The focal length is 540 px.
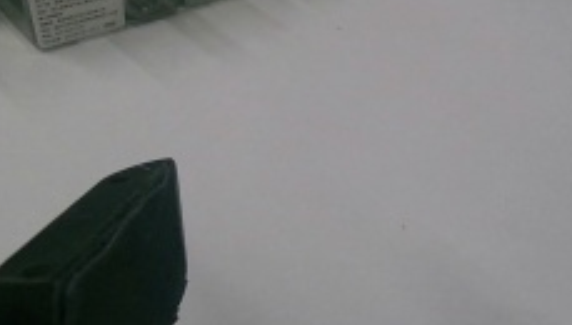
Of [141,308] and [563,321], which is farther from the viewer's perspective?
[563,321]

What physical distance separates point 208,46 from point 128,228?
0.17 meters

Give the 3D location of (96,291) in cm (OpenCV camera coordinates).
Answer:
(-2.2, 1.5, 6.9)

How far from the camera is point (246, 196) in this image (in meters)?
0.18

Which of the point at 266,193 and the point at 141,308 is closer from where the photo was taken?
the point at 141,308

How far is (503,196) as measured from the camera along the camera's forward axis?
0.20 metres

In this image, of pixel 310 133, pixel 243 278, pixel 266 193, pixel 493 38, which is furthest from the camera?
pixel 493 38

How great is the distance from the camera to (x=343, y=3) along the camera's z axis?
282 millimetres

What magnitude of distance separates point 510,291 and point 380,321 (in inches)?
1.87

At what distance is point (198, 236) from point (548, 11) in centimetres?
25.8

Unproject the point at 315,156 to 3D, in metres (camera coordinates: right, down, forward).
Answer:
(0.012, -0.002, 0.202)

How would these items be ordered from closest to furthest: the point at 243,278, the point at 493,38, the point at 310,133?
the point at 243,278, the point at 310,133, the point at 493,38

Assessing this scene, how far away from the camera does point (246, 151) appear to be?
0.20 metres

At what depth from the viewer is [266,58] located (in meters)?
0.24

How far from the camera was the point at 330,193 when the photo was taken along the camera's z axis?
0.624 feet

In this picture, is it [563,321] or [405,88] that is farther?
[405,88]

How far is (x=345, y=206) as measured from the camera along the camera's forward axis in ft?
0.62

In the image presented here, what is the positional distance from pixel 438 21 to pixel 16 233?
0.721ft

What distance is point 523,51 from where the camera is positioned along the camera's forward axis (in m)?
0.27

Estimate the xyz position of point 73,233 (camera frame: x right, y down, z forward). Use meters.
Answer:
(-0.026, 0.009, 0.073)

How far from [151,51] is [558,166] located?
17.6cm

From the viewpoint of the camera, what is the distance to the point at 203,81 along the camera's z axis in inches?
8.76

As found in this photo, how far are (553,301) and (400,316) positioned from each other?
0.05 metres
